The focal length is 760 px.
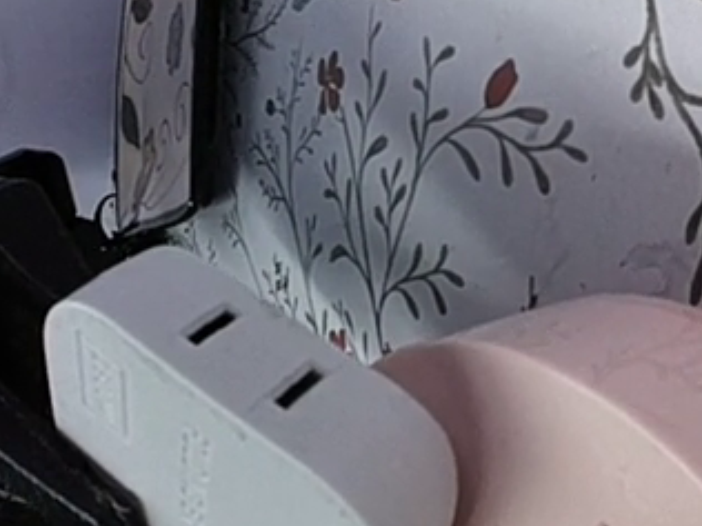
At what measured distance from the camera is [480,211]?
14.9 centimetres

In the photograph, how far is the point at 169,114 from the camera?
366mm

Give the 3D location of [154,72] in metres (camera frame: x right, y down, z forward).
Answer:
(-0.111, -0.106, 0.408)

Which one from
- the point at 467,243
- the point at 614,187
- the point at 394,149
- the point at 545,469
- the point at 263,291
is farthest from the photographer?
the point at 263,291

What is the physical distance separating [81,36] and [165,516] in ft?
1.784

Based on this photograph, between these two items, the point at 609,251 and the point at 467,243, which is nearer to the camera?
the point at 609,251

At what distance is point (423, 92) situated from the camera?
0.169m

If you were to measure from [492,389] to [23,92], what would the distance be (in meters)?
0.573

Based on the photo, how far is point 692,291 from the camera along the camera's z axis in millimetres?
101

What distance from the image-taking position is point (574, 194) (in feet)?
0.407

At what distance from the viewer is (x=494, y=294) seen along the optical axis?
0.477ft

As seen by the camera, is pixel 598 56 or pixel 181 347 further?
pixel 598 56

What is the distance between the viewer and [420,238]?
169 millimetres

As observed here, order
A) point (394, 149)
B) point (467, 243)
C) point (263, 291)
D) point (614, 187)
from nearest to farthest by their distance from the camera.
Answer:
point (614, 187)
point (467, 243)
point (394, 149)
point (263, 291)

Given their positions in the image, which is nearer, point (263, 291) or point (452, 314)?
point (452, 314)

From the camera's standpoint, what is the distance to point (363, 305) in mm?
196

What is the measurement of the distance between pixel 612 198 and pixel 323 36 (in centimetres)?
12.8

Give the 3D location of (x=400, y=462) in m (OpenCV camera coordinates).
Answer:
(0.005, 0.021, 0.079)

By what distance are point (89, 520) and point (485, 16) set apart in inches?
4.62

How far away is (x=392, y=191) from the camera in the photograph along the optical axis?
0.181 meters

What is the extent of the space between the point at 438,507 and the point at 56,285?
84 mm

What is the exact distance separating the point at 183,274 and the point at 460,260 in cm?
7.7

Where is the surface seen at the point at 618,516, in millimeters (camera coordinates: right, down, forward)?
(26, 25, 68)
